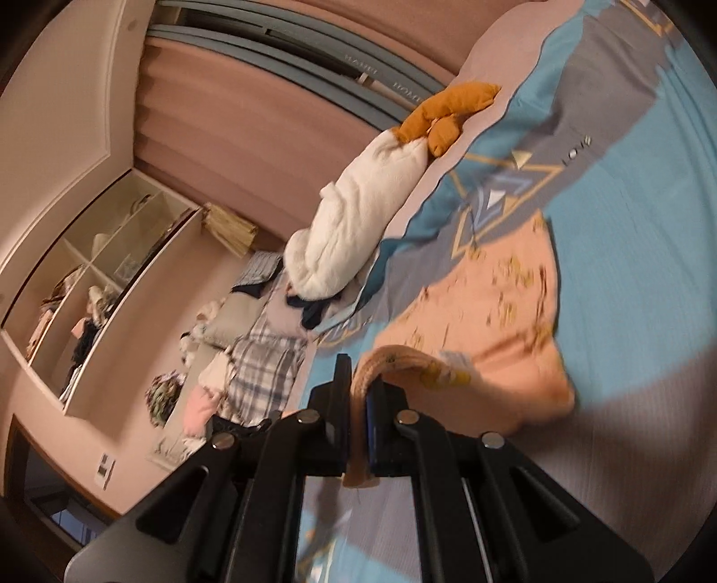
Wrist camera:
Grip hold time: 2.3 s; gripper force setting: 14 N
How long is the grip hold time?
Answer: The grip hold time is 2.3 s.
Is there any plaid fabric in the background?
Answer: Yes, there is.
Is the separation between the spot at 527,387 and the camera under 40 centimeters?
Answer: yes
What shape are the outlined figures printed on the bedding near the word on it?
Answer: Triangles
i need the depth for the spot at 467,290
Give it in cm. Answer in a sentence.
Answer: Its depth is about 31.7 centimeters.
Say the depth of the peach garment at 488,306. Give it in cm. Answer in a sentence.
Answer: That's 26.4 centimeters.
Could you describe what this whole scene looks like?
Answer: A black two-fingered gripper is holding a piece of peach cloth over a bed with blue and grey patterned bedding. A long white plush item with an orange end lies by the headboard. Beyond it are a seat piled with fabrics and soft items, and a wall shelf full of belongings, all seen at a tilt.
